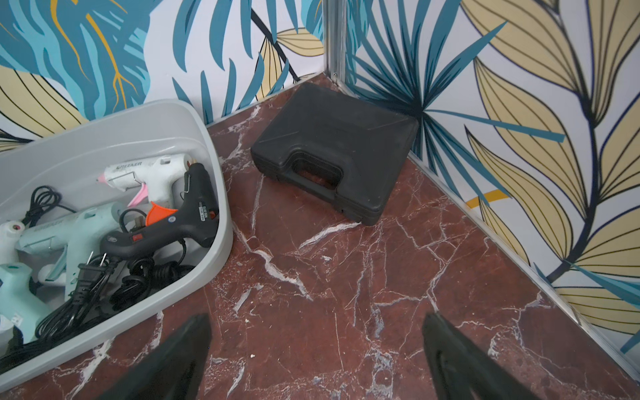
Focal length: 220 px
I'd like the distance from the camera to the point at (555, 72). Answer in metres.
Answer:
~0.231m
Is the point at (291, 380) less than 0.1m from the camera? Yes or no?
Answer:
no
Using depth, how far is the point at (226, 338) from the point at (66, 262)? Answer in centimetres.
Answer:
~26.1cm
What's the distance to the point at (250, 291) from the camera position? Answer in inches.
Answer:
~13.0in
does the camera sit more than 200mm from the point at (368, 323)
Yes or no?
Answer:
yes
